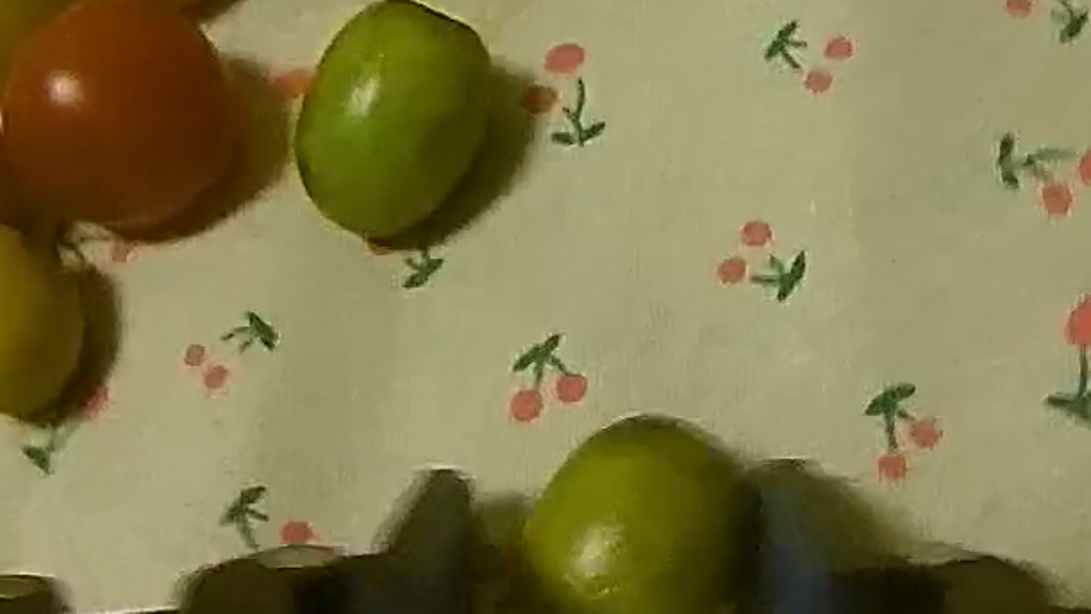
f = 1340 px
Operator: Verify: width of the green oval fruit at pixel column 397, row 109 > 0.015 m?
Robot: Yes.
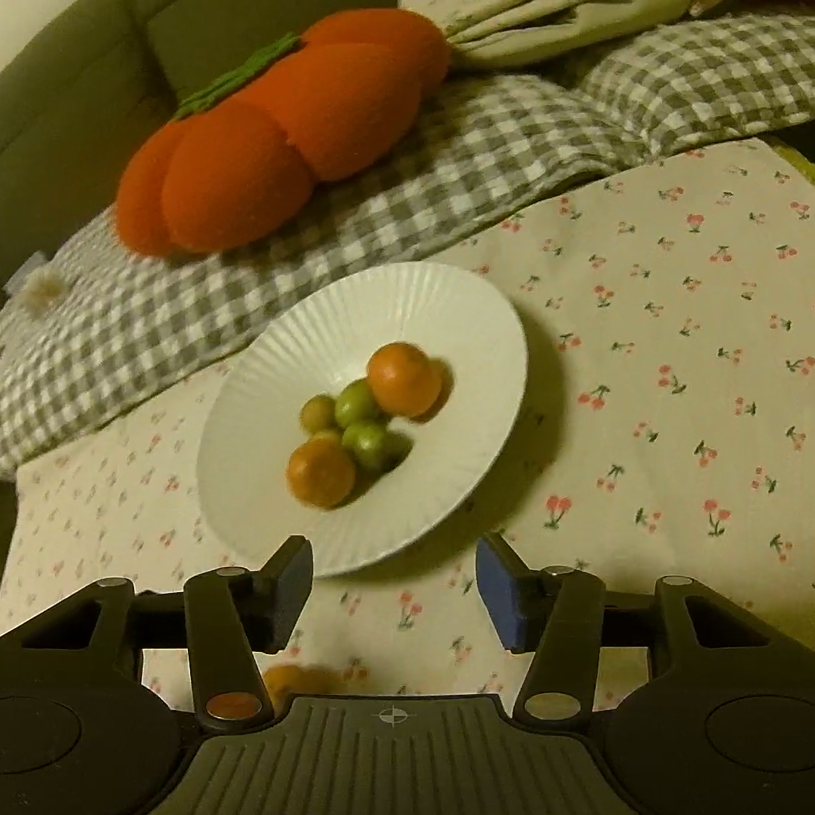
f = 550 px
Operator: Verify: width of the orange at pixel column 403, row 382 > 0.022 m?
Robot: Yes.
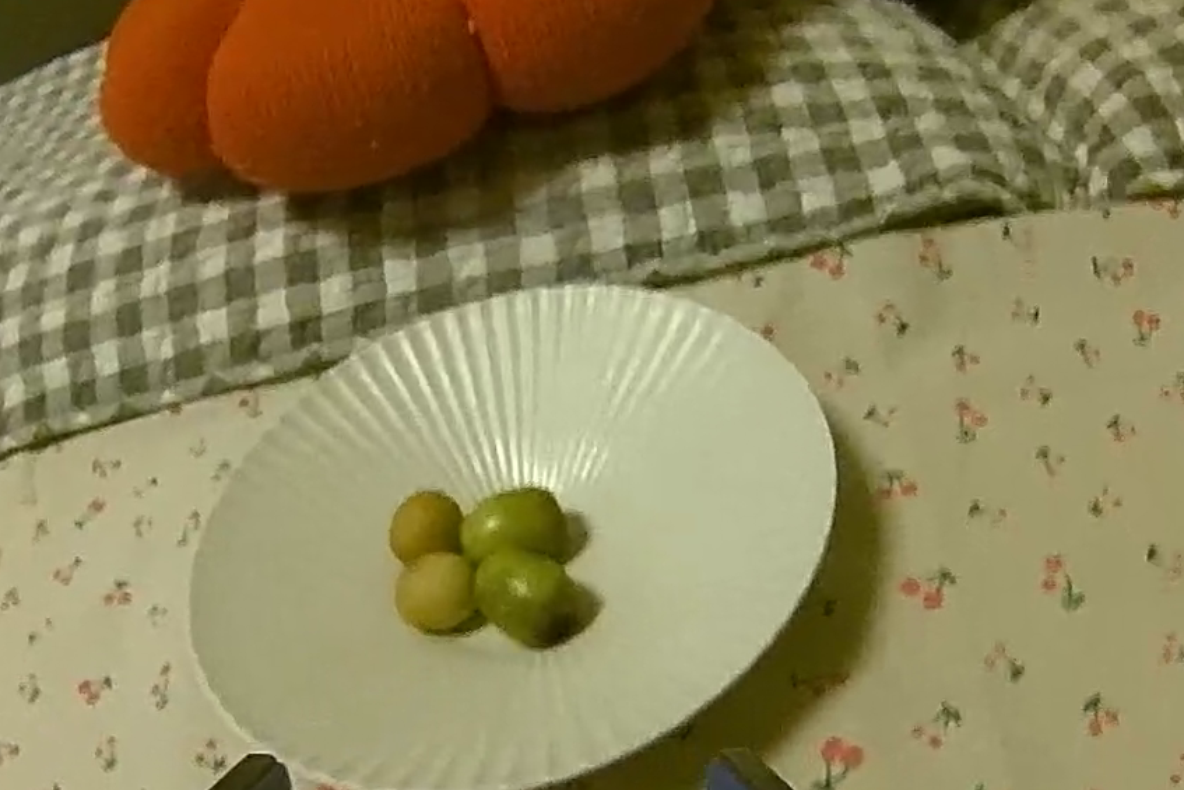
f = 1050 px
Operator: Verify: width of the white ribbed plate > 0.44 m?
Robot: No.
